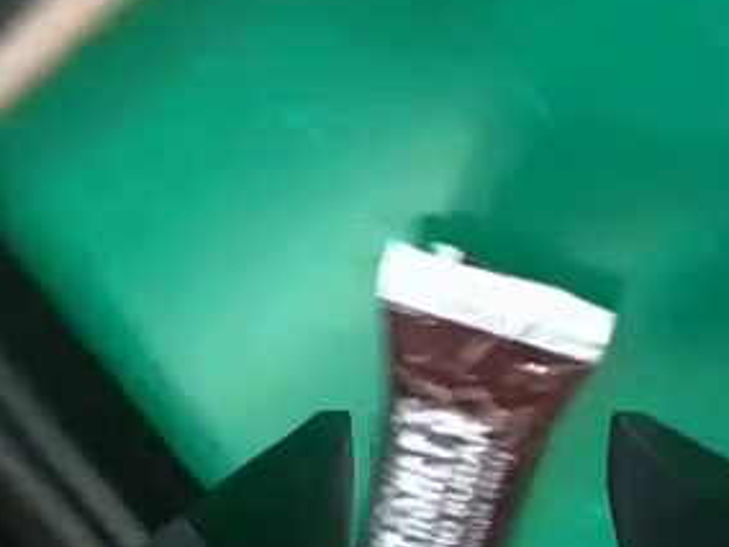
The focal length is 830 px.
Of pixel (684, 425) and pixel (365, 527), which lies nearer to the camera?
pixel (684, 425)
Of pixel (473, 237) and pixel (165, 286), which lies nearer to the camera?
pixel (473, 237)
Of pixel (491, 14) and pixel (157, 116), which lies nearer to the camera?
pixel (491, 14)
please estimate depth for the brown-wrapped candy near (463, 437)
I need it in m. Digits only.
0.127
